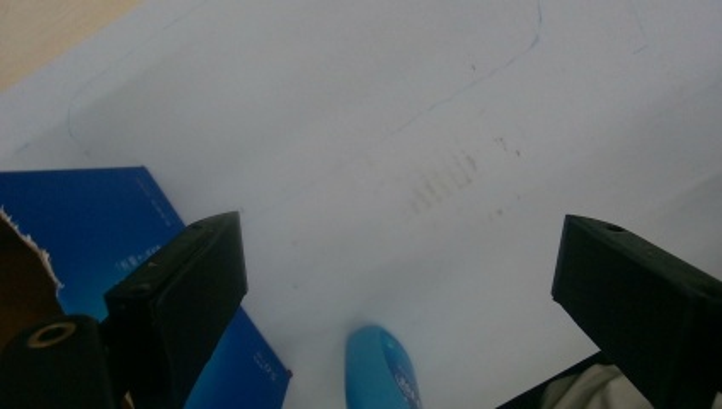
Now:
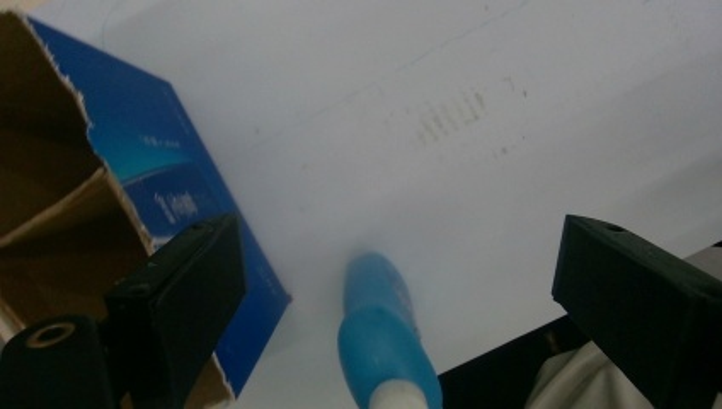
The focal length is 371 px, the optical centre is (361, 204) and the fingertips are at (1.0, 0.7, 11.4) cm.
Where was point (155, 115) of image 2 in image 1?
[130, 218]
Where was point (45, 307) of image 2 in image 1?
out of view
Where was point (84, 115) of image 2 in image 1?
[55, 275]
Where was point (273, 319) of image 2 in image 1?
[276, 402]
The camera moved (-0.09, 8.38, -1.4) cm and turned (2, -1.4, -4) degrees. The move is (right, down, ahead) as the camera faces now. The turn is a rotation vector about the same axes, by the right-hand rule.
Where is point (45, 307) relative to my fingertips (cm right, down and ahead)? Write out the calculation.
Match in image 1: out of view, so can't triangulate
Estimated depth ≈ 22.6 cm
Right of the camera ≈ -19.5 cm
Down from the camera ≈ 6.3 cm
Offset = (right, down, depth) - fingertips = (-19.5, 6.3, 22.6) - (1.0, 0.7, 11.4) = (-20.5, 5.6, 11.2) cm
Between the fingers? no
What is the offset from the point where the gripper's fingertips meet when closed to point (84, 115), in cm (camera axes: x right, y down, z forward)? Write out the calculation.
Match in image 1: (55, 275)
Lens distortion: small
With the camera's turn undone = (55, 275) rotated by (-2, 1.4, 4) degrees = (64, 266)
Parallax in y = 266 - 115 = 151 px
Pixels from centre = 266 - 204 = 62 px
Depth = (focal length × move down - pixels from centre × move ahead) / parallax = (371 × 8.38 - 62 × (-1.4)) / 151 = (3108.98 - (-86.8)) / 151 = 3195.78 / 151 = 21.2 cm
Right of the camera ≈ -16.0 cm
Down from the camera ≈ -5.2 cm
Offset = (right, down, depth) - fingertips = (-16.0, -5.2, 21.2) - (1.0, 0.7, 11.4) = (-17.0, -5.9, 9.8) cm
Between the fingers? no
